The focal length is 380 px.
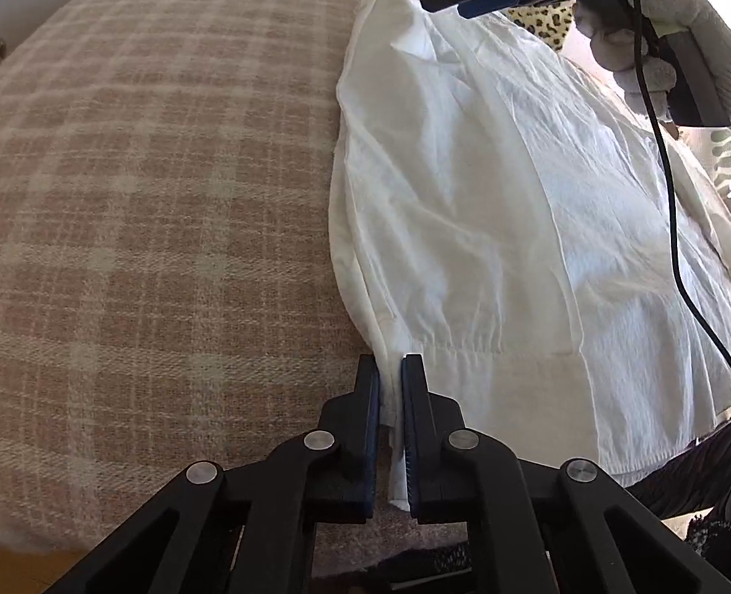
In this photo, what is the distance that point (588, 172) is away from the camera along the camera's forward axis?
273mm

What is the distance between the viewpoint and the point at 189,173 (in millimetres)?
157

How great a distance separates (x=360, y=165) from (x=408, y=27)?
0.177 m

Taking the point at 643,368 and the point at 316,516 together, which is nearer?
the point at 316,516

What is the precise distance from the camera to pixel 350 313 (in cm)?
14.2

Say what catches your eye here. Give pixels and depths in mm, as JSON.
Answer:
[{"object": "white shirt", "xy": [522, 202], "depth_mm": 200}]

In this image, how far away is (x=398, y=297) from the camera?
15.1cm

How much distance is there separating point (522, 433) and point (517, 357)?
0.111ft

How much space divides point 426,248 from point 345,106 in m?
0.102

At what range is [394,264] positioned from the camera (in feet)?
0.514

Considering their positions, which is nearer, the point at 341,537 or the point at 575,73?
the point at 341,537

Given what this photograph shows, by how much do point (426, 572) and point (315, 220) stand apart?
410 millimetres

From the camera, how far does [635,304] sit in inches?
7.65

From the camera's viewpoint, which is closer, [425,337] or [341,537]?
[341,537]

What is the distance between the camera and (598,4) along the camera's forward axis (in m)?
0.138

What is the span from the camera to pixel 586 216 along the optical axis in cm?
23.4

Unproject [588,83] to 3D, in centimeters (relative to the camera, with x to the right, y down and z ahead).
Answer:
(34.2, -32.5, 44.4)

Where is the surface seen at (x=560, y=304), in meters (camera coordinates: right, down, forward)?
(0.098, 0.005, 0.174)
